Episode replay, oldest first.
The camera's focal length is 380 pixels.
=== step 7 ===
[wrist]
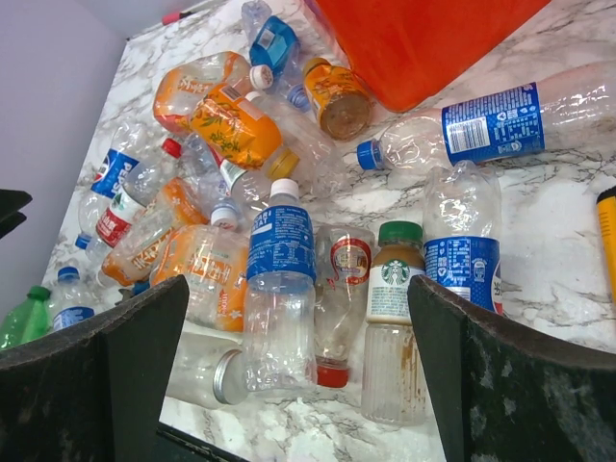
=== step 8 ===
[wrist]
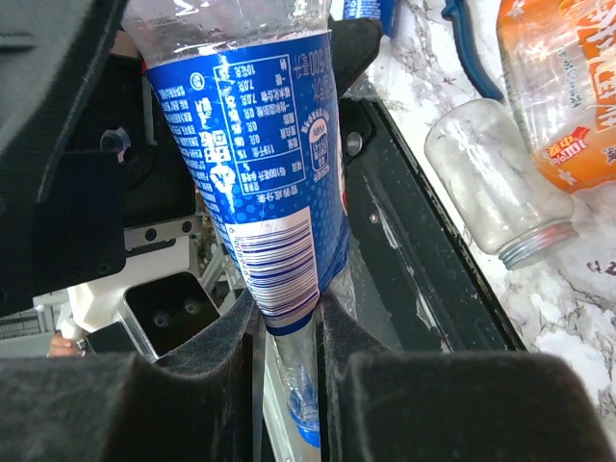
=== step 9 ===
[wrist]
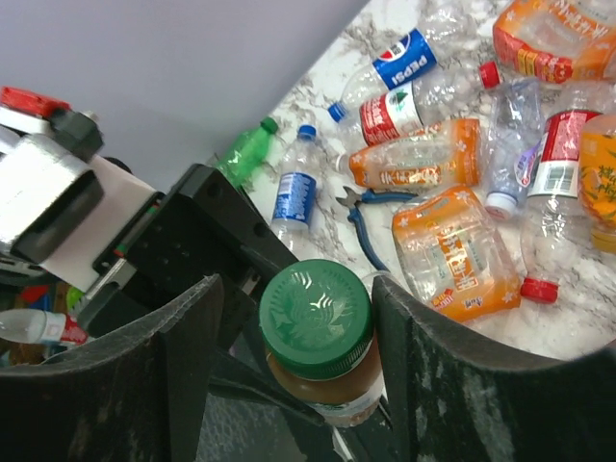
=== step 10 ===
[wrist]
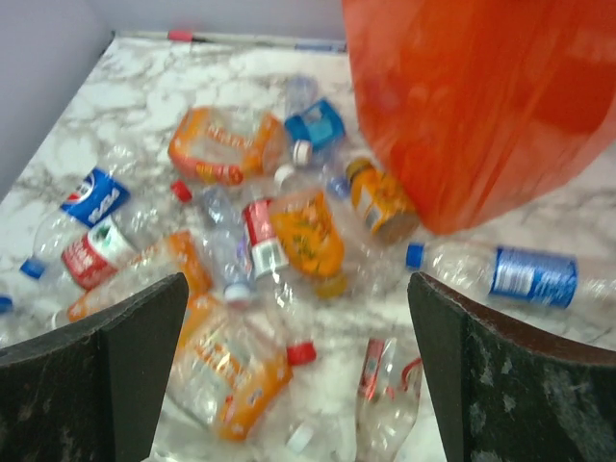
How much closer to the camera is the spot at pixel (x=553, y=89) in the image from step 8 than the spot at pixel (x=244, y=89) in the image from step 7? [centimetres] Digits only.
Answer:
29.0
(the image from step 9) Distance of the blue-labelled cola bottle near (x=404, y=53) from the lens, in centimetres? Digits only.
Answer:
53.7
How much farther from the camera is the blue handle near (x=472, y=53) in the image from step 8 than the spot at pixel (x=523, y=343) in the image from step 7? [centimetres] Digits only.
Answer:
26.2
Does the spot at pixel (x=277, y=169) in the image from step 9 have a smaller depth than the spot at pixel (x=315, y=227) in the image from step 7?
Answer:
No
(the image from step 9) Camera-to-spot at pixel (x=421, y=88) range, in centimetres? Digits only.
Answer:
50.4
